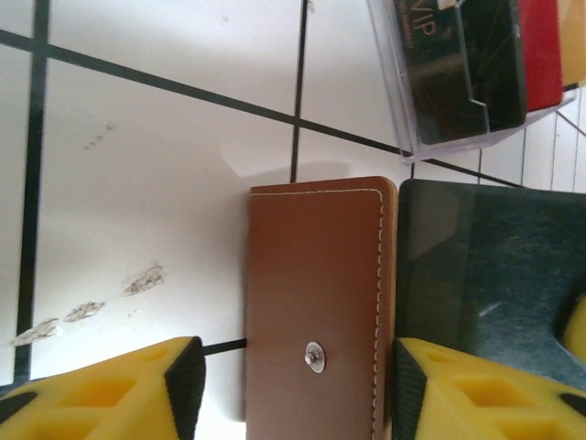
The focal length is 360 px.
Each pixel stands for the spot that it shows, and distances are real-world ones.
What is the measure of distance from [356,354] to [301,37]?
143 millimetres

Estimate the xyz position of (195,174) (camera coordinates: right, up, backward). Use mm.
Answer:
(-37, 18, -138)

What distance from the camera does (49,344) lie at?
0.110 metres

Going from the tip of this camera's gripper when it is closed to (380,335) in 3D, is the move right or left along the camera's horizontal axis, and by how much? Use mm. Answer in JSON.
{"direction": "right", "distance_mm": 20}

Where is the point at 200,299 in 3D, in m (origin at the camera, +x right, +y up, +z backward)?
(-0.036, -0.030, -0.142)

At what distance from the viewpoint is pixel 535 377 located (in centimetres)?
6.8

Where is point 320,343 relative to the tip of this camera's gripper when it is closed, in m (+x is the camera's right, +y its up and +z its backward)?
(0.007, -0.001, -0.011)

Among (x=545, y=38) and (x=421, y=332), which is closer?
(x=421, y=332)

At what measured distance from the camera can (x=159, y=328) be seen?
5.20 inches

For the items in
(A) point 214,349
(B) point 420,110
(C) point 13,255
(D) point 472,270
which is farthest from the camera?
(B) point 420,110

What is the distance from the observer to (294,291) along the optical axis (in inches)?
4.63

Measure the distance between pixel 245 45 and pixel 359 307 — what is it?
0.117m

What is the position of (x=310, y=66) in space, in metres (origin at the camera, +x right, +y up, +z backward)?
(0.009, 0.075, -0.173)

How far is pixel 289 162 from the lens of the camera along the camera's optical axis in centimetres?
16.8

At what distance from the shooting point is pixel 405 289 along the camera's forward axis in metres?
0.084

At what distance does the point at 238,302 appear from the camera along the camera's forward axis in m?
0.153

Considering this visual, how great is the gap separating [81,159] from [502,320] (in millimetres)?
128

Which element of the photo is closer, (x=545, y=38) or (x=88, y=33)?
(x=88, y=33)

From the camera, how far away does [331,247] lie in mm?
101

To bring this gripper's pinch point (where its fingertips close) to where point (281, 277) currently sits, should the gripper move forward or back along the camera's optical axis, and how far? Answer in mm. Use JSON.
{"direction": "forward", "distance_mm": 31}

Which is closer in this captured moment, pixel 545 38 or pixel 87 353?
pixel 87 353

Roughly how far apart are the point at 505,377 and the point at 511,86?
0.177 metres

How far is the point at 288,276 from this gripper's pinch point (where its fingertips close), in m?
0.031

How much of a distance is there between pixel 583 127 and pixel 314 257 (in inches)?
23.28

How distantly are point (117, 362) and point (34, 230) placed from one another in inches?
2.25

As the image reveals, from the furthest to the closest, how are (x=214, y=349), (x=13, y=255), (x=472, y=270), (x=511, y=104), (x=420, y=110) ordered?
(x=420, y=110) → (x=511, y=104) → (x=214, y=349) → (x=13, y=255) → (x=472, y=270)

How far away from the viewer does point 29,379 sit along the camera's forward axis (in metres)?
0.107
